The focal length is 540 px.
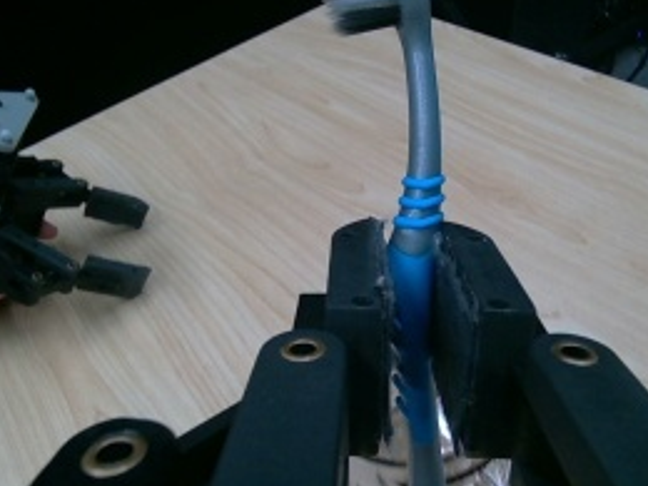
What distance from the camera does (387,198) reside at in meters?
0.385

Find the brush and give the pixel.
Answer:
(417,188)

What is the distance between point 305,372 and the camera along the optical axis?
0.225 ft

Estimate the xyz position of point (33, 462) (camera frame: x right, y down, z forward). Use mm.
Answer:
(-151, 115, 291)

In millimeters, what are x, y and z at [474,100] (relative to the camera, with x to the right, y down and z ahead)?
(128, -120, 452)

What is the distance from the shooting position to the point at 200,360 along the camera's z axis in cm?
31.8

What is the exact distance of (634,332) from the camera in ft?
0.907

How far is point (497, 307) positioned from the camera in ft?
0.248

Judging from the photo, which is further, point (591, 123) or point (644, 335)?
point (591, 123)

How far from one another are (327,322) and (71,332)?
1.042ft

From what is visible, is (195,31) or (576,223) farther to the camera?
(195,31)

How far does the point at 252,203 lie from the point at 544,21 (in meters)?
1.336

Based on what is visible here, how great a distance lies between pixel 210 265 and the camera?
0.371 meters

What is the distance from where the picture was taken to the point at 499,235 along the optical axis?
34.1 centimetres

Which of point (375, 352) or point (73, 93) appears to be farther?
point (73, 93)

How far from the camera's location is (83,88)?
2.542ft

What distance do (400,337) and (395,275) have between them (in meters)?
0.012

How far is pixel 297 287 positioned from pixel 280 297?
1.2 centimetres
